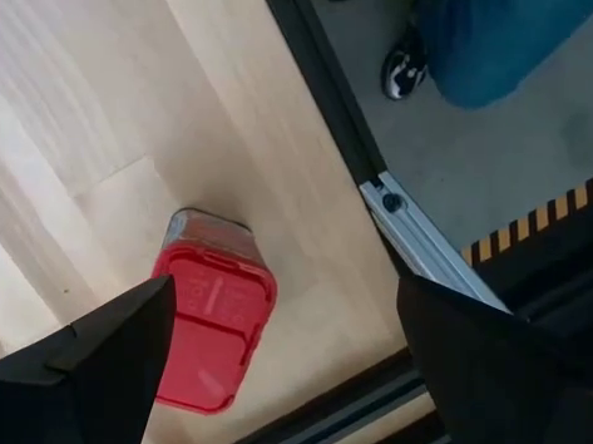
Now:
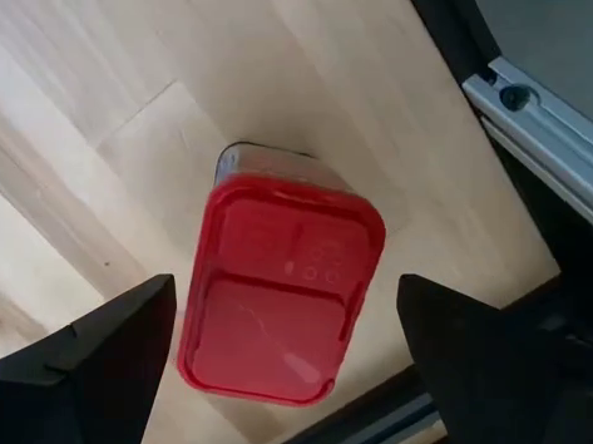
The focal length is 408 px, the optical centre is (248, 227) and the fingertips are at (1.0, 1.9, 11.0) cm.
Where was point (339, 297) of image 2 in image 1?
[242, 334]
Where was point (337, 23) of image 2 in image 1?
[271, 127]
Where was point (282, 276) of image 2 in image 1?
[205, 315]
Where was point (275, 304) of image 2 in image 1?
[197, 334]
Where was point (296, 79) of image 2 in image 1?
[237, 165]
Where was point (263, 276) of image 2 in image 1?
[192, 314]
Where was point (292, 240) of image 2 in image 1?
[212, 290]
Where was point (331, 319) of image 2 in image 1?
[235, 349]
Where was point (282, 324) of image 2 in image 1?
[200, 349]
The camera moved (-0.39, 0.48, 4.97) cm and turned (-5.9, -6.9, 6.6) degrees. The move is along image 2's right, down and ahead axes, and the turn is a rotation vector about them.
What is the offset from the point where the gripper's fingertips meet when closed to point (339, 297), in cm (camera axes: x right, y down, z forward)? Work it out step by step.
Match in image 1: (242, 334)
Lens distortion: small
Corrected for the turn = (242, 334) rotated by (5.9, 6.9, -6.6) degrees = (301, 288)
Parallax in x = 301 - 339 = -38 px
Pixels from centre = 301 - 248 = 53 px
Depth = (focal length * move right - pixels from centre * move ahead) / parallax = (408 * (-0.39) - 53 * 4.97) / (-38) = (-159.12 - 263.41) / (-38) = -422.53 / (-38) = 11.1 cm
Right of the camera = (x - centre x) * depth / focal length = (339 - 248) * 11.1 / 408 = 2.5 cm
Down from the camera = (y - centre y) * depth / focal length = (297 - 227) * 11.1 / 408 = 1.9 cm
From the fingertips = (right, down, depth) - fingertips = (2.5, 1.9, 11.1) - (1.0, 1.9, 11.0) = (1.5, 0.0, 0.1) cm
Between the fingers? yes
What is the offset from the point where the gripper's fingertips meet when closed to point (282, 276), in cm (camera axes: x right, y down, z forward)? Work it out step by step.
Match in image 1: (205, 315)
Lens distortion: small
Corrected for the turn = (205, 315) rotated by (5.9, 6.9, -6.6) degrees = (262, 273)
Parallax in x = 262 - 282 = -20 px
Pixels from centre = 262 - 248 = 14 px
Depth = (focal length * move right - pixels from centre * move ahead) / parallax = (408 * (-0.39) - 14 * 4.97) / (-20) = (-159.12 - 69.58) / (-20) = -228.7 / (-20) = 11.4 cm
Right of the camera = (x - centre x) * depth / focal length = (282 - 248) * 11.4 / 408 = 1.0 cm
Down from the camera = (y - centre y) * depth / focal length = (276 - 227) * 11.4 / 408 = 1.4 cm
From the fingertips = (right, down, depth) - fingertips = (1.0, 1.4, 11.4) - (1.0, 1.9, 11.0) = (0.0, -0.5, 0.4) cm
Between the fingers? maybe
